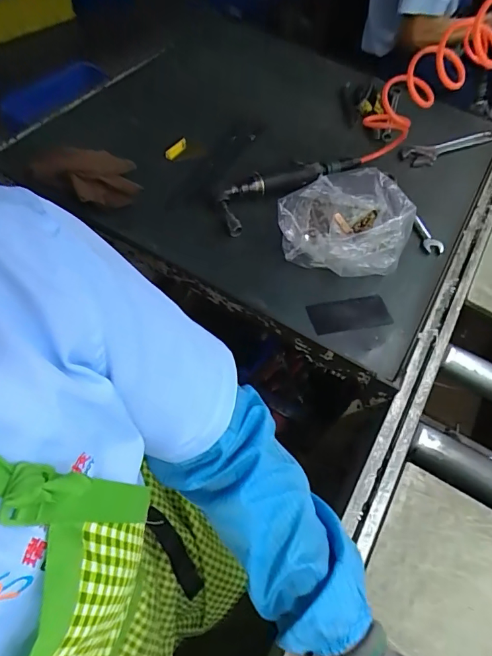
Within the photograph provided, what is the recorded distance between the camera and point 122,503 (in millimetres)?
257

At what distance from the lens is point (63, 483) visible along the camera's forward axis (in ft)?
0.651

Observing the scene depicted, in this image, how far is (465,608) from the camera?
0.443 metres

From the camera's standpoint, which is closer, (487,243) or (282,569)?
(282,569)

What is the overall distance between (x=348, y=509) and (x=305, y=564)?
0.505ft

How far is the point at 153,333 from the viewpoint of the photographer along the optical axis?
0.277 meters

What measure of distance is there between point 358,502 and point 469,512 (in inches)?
5.13

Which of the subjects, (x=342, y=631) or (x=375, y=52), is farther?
(x=375, y=52)

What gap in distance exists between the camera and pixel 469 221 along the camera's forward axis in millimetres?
758

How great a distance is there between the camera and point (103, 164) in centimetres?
73.6

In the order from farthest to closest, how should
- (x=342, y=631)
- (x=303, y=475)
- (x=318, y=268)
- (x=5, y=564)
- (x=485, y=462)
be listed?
(x=318, y=268)
(x=485, y=462)
(x=303, y=475)
(x=342, y=631)
(x=5, y=564)

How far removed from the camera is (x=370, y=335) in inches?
23.83

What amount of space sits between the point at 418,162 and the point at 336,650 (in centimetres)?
79.6

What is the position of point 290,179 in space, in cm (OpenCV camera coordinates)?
(7.7, -25.7, 73.6)

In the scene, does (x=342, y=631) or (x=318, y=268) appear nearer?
(x=342, y=631)

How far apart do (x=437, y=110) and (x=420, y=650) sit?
1031mm

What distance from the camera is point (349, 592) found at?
0.340m

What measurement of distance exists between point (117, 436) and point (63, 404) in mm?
62

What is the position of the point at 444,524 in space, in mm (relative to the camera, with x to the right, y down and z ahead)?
(227, 224, 485)

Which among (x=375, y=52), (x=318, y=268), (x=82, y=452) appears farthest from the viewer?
(x=375, y=52)

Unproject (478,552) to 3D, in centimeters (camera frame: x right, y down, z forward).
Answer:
(25.8, 24.9, 47.2)

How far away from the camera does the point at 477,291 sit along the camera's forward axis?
67.3 cm

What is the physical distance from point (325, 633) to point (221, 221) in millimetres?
568
